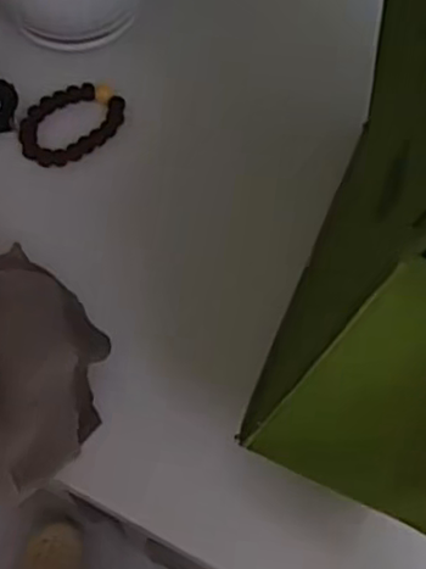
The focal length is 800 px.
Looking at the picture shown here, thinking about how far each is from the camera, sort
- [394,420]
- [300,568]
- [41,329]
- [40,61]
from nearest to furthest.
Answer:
[394,420], [41,329], [300,568], [40,61]

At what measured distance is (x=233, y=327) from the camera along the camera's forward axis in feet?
1.87

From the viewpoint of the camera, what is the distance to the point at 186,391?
55.4 cm

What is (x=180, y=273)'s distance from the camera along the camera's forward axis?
1.867ft

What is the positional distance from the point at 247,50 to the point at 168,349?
0.707 ft

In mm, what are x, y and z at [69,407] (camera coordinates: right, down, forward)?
(-91, 78, 501)

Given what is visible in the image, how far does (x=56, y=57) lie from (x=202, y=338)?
0.841ft

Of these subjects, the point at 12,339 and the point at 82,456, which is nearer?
the point at 12,339

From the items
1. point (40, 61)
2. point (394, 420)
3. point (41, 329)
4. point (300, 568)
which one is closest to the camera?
point (394, 420)

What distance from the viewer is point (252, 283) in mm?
576

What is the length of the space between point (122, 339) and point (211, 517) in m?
0.13

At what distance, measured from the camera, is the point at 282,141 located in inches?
22.59

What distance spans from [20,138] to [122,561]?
0.93 metres

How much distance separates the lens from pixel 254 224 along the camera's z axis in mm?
577

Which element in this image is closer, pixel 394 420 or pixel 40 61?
pixel 394 420

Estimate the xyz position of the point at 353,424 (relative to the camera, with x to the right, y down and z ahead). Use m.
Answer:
(0.073, 0.074, 0.428)

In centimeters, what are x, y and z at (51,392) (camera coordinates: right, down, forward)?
(-10.0, 6.7, 48.6)

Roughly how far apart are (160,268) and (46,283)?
0.356 feet

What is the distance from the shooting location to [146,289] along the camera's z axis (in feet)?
1.86

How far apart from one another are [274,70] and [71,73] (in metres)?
0.17

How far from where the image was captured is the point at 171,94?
1.881ft

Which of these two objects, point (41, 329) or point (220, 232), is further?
point (220, 232)

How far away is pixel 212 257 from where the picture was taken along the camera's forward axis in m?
0.57
